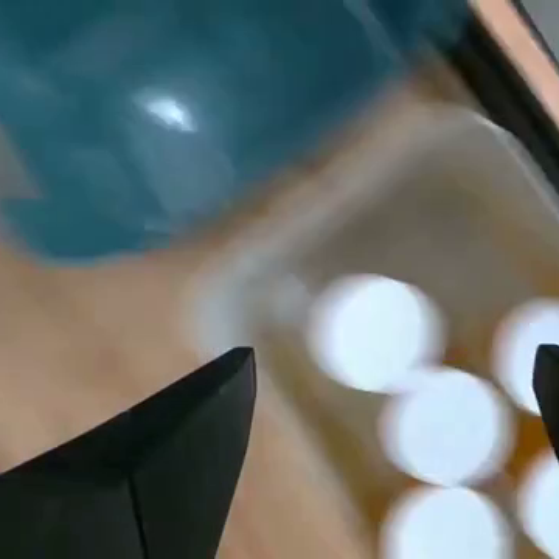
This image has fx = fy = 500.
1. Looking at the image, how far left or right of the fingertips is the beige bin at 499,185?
6.4 cm to the right, roughly.
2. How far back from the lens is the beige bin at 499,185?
Around 25.7 cm.
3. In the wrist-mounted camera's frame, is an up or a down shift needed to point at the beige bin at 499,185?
Up, in its own frame.
